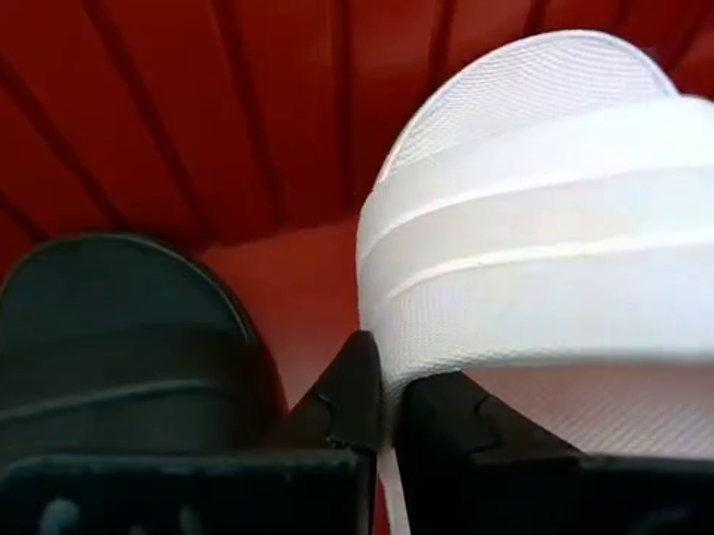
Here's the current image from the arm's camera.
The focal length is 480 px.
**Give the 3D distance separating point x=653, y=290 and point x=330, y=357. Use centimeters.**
13.5 cm

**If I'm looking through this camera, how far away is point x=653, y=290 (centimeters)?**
8.9 cm

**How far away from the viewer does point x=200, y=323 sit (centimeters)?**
17.1 cm

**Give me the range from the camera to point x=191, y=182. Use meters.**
0.181 m

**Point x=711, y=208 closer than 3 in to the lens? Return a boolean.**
False

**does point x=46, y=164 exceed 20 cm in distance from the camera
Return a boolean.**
False

